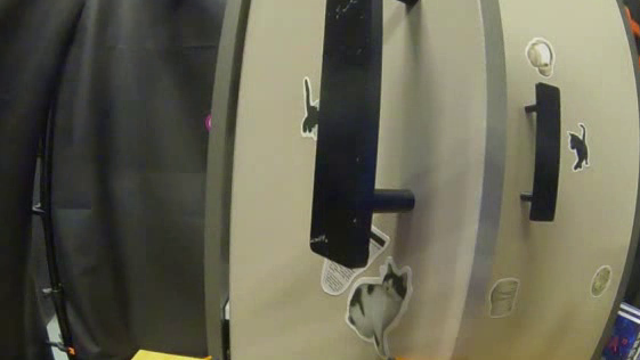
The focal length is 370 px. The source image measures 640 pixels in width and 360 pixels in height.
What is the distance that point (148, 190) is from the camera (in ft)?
2.134

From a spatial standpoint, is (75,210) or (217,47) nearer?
(75,210)

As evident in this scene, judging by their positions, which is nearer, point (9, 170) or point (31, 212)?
point (9, 170)

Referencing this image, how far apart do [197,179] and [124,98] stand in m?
0.241

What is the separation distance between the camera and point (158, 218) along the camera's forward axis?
0.655 metres

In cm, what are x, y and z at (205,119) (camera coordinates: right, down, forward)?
(-21.3, -13.3, 65.5)

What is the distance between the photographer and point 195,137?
656 mm

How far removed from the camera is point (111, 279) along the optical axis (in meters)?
0.623

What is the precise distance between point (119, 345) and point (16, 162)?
482 millimetres

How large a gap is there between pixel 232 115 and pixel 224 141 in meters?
0.028

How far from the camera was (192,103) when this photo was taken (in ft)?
2.135

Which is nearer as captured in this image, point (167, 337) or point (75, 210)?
point (75, 210)

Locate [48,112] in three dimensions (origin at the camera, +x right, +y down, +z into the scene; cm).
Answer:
(-49.8, -15.5, 52.9)

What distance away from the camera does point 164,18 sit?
0.634 meters

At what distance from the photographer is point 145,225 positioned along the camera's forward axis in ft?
2.138

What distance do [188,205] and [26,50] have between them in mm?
463

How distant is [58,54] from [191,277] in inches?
22.46

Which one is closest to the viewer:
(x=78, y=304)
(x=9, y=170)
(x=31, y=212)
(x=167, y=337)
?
(x=9, y=170)

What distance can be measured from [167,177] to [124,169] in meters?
0.090

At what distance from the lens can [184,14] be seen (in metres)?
0.636

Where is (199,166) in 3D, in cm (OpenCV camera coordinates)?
(-22.7, -3.0, 66.0)

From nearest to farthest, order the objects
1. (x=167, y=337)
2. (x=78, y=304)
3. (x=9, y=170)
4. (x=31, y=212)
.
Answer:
(x=9, y=170)
(x=31, y=212)
(x=78, y=304)
(x=167, y=337)

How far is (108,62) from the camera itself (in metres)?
0.612
